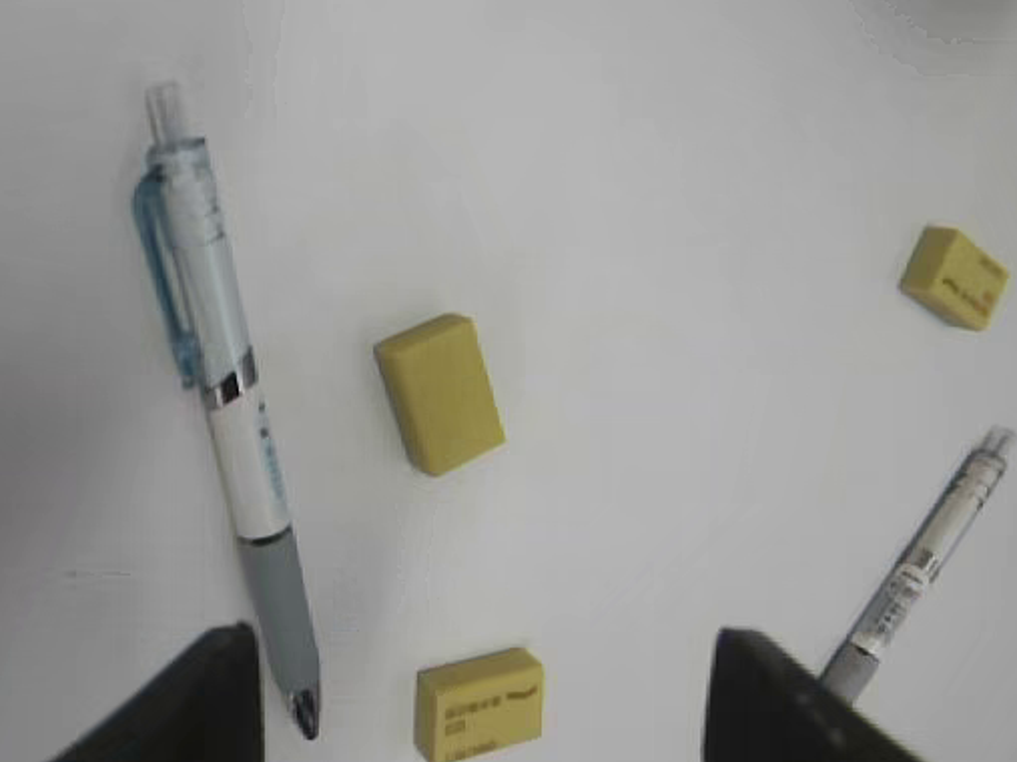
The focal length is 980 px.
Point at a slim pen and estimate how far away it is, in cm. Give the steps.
Location: (231, 432)
Edges: (150, 88), (289, 711)
Size in the image = sqrt((289 - 150)^2 + (711 - 88)^2) = 638 px
True size: about 13.8 cm
Depth = focal length * true size / size in the image = 980 * 13.8 / 638 = 21.2 cm
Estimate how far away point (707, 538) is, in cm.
29.1
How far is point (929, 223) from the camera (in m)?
0.304
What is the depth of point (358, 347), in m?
0.221
